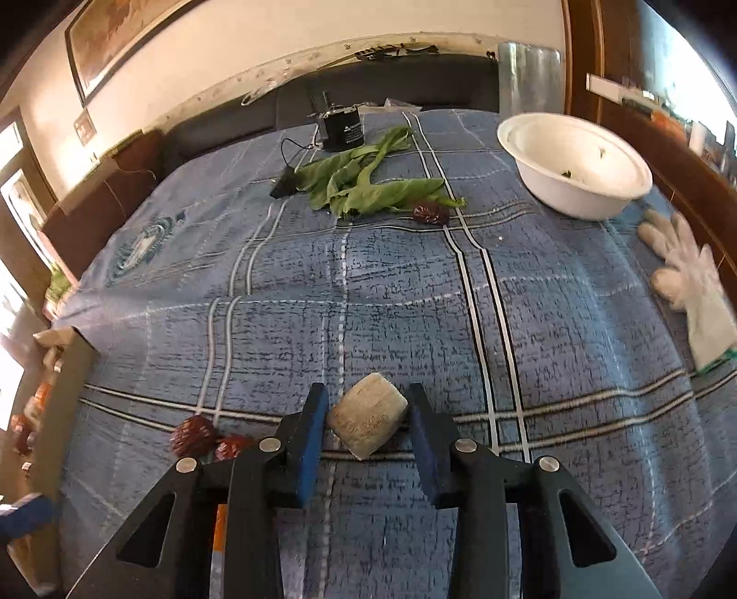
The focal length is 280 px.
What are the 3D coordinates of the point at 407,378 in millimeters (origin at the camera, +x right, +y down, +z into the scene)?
(21, 28, 131)

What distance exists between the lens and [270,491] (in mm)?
62

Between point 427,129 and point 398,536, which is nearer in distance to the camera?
point 398,536

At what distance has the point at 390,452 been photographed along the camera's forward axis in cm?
11.3

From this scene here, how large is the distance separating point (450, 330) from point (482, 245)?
71 mm

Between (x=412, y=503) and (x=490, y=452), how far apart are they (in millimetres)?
47

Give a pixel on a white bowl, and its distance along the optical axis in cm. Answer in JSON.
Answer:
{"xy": [576, 161], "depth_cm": 19.5}

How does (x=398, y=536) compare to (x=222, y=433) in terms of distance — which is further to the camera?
(x=222, y=433)

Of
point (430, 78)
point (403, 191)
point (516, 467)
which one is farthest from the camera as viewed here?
point (430, 78)

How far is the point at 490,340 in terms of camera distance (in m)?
0.132

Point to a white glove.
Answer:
[687,281]

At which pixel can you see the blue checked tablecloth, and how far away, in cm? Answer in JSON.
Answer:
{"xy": [369, 286], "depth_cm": 16.7}

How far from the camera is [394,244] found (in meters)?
0.185

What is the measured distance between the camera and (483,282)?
15.2cm

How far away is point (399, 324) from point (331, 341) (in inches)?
1.44

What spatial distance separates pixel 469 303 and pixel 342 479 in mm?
110

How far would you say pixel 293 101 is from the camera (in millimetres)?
917

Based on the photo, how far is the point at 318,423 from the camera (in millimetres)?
98

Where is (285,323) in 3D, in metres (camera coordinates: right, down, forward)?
(-0.045, 0.003, 0.160)

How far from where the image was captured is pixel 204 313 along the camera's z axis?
16.8 centimetres
